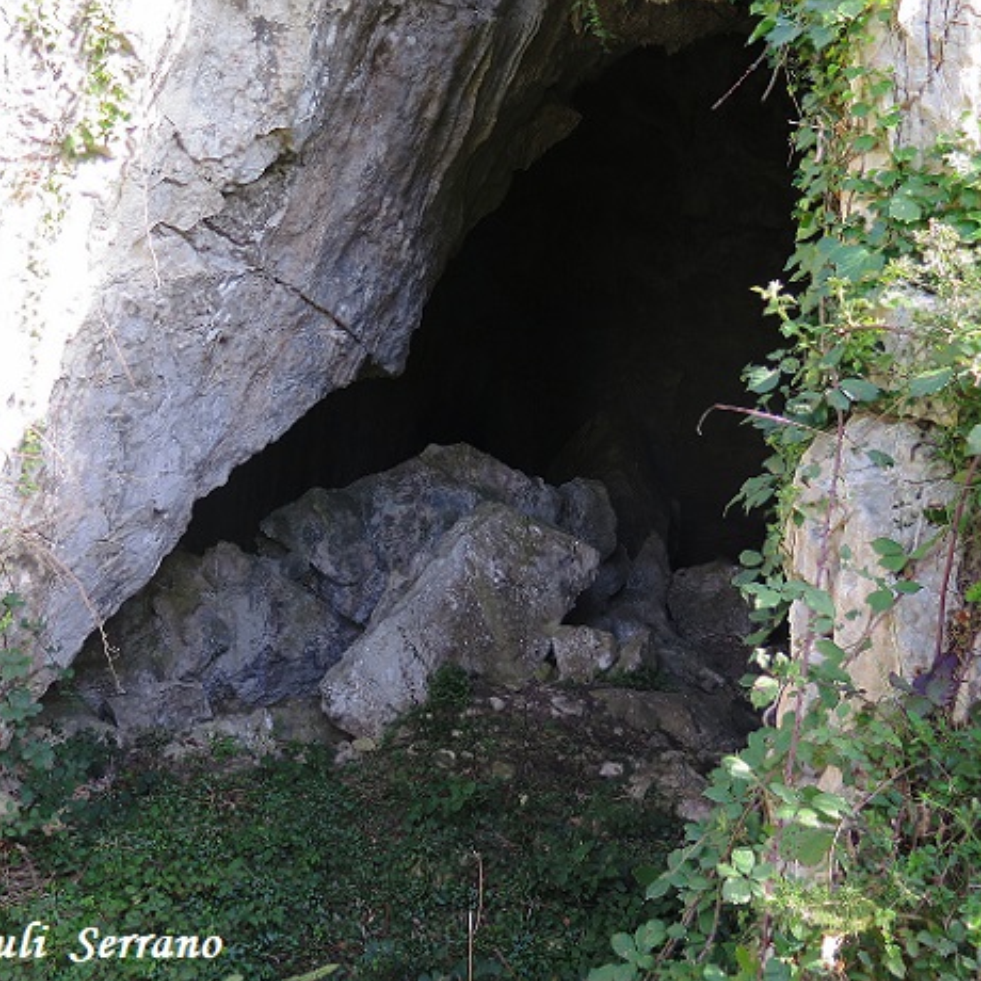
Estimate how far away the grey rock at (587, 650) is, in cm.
559.0
